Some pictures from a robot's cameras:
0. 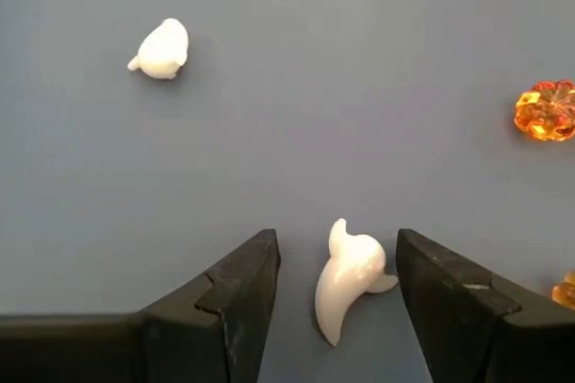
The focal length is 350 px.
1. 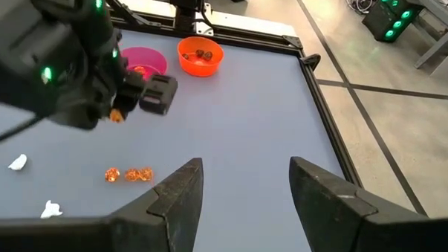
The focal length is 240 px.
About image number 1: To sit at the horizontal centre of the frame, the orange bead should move right.
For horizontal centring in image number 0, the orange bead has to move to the left.
